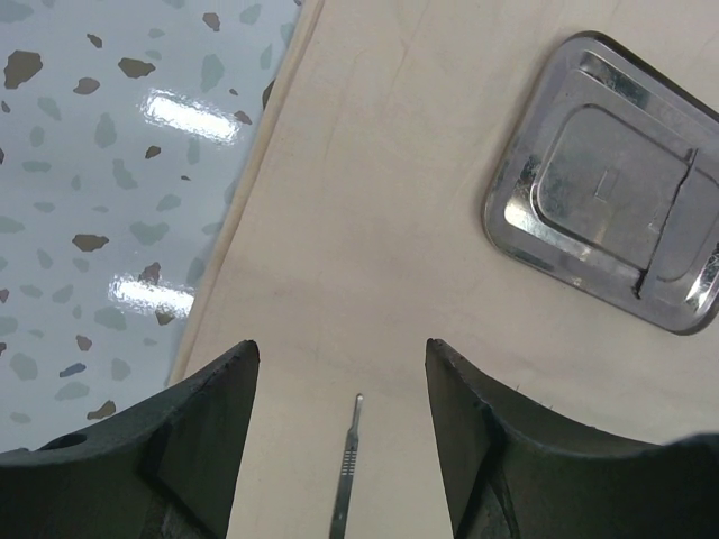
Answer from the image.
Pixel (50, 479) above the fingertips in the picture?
no
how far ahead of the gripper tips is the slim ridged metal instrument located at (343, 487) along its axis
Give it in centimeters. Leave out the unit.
2.0
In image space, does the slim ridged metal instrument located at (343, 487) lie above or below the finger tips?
below
